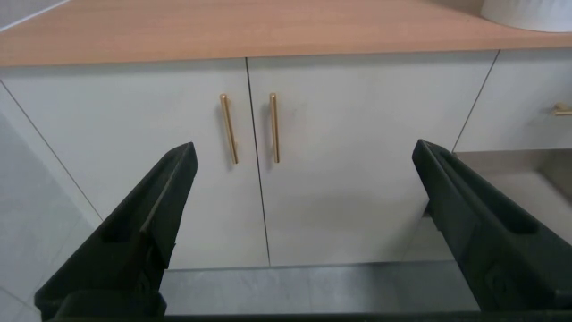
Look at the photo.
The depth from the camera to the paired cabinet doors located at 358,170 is 63.1 cm.
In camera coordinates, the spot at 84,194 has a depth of 62.7 cm.
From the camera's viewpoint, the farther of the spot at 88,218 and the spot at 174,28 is the spot at 88,218.
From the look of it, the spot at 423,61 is 46.1 cm from the camera.
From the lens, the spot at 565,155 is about 72.8 cm away.
